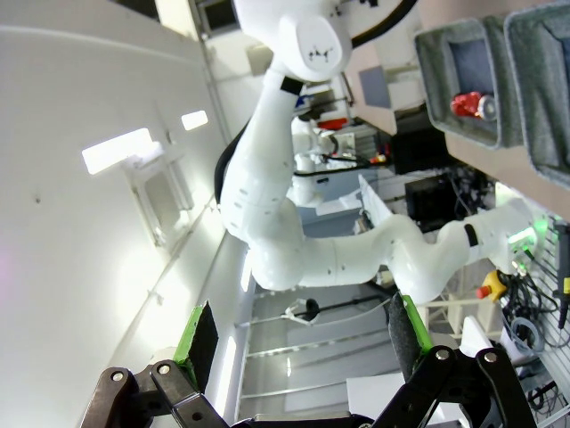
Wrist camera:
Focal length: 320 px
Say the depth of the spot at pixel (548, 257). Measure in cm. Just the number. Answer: 59.4
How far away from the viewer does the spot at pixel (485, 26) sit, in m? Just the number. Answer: 0.354
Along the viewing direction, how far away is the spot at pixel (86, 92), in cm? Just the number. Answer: 201.5
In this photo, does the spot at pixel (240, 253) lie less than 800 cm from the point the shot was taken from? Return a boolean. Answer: true
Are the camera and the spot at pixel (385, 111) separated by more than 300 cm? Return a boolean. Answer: false
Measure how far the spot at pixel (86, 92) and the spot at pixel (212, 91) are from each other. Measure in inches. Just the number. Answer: 144.6
